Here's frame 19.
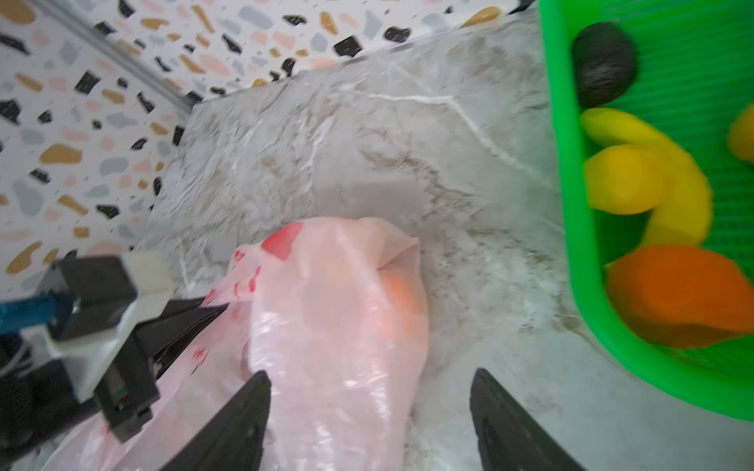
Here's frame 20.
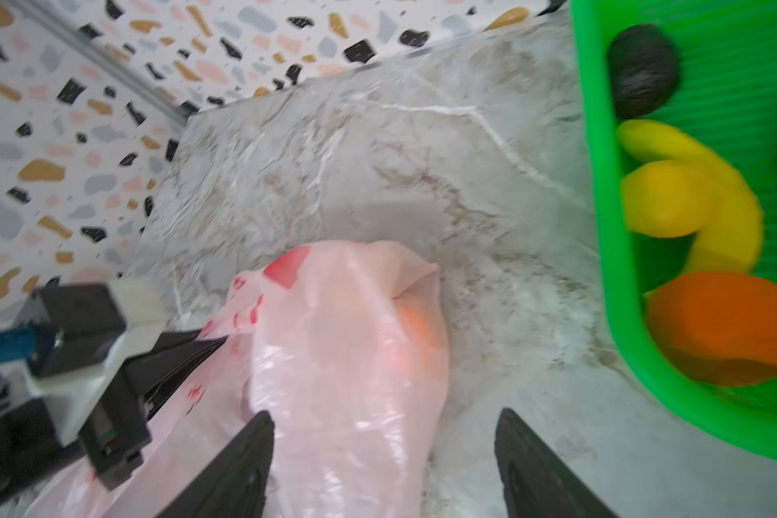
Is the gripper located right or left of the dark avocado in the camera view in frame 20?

Left

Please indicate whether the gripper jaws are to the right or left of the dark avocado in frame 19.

Left

